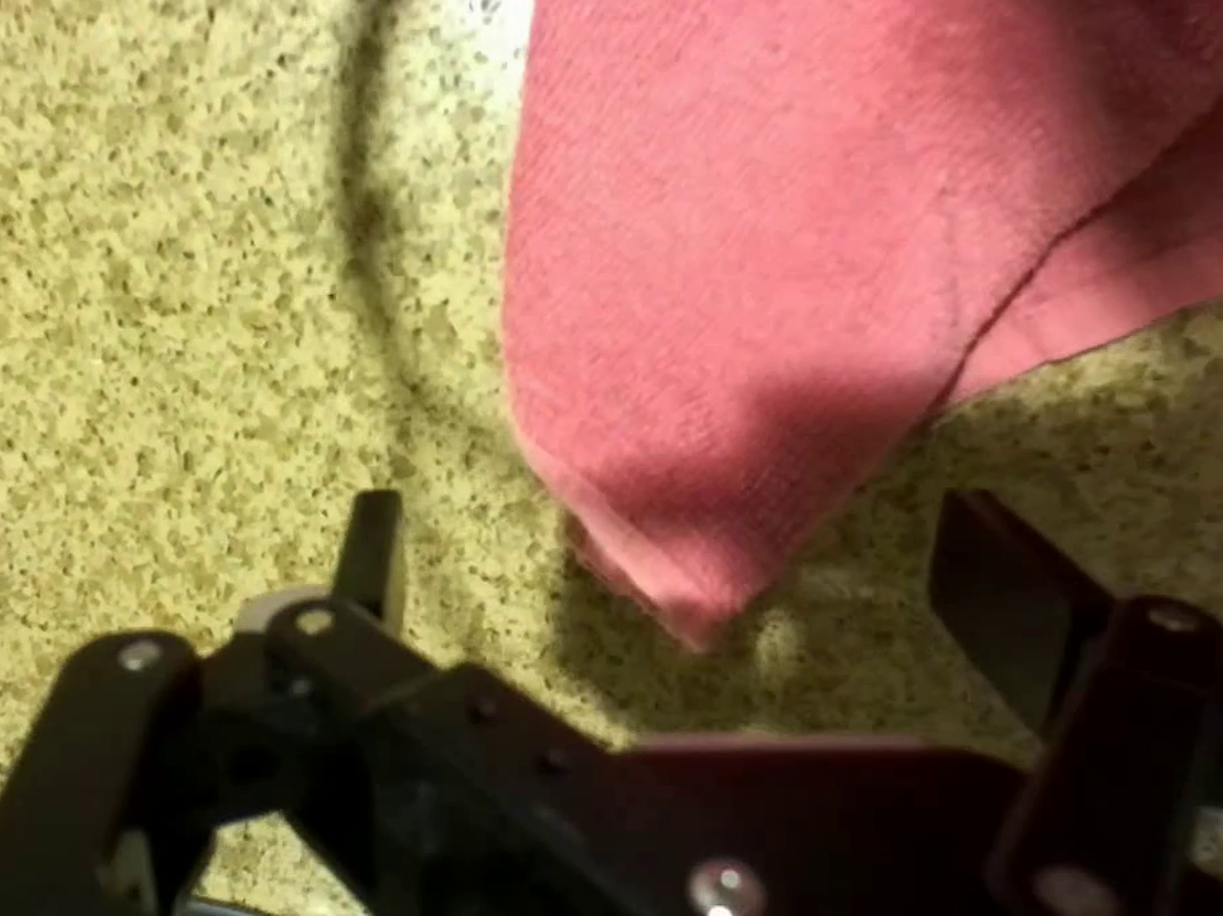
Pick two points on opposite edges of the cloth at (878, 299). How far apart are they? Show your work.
Actual size: about 14.5 cm
Edges: (505, 299), (1204, 299)
Size in the image = 1204 - 505 = 699 px
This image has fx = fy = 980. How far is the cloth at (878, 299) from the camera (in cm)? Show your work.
Distance = focal length * actual size / size in the image = 980 * 14.5 / 699 = 20.3 cm
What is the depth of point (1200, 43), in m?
0.187
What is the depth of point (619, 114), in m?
0.218
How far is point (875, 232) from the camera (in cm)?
21.1
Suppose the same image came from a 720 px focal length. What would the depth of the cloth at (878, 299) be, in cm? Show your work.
Distance = focal length * actual size / size in the image = 720 * 14.5 / 699 = 14.9 cm
